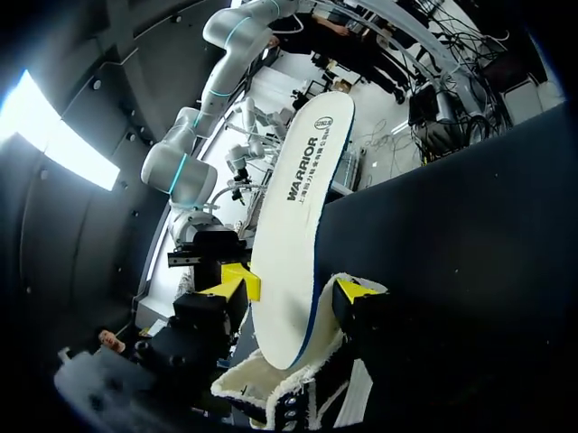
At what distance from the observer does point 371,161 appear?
1.710 meters

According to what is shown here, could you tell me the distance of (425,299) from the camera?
0.120 m

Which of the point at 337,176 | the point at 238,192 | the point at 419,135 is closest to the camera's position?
the point at 419,135

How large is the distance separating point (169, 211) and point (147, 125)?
2.098m

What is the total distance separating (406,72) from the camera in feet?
2.712

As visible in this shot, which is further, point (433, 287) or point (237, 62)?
point (237, 62)

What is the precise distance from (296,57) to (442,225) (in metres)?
6.631

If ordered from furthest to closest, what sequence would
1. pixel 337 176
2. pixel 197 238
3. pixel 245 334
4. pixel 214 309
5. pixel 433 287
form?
pixel 337 176
pixel 245 334
pixel 197 238
pixel 433 287
pixel 214 309

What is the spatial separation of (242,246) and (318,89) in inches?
233.60

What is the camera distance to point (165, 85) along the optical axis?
7.412ft

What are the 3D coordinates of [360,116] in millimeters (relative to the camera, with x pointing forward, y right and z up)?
(2368, 1002, 1385)

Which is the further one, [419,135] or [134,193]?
[134,193]

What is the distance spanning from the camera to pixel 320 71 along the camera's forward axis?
4.725 metres

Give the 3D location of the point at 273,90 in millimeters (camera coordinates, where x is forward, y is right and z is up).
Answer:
(4794, -523, 3616)

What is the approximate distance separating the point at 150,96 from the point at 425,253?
143.42 inches

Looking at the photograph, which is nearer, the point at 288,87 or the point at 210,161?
the point at 210,161

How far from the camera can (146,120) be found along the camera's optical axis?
7.304ft

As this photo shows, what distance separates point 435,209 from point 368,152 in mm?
1913

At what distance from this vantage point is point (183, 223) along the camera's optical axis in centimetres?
29.5

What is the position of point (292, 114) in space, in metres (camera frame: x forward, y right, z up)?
(4.881, 0.034, 2.792)

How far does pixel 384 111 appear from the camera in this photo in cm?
179.4

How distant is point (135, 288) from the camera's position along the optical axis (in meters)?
3.047

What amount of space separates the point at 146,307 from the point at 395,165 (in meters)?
5.108
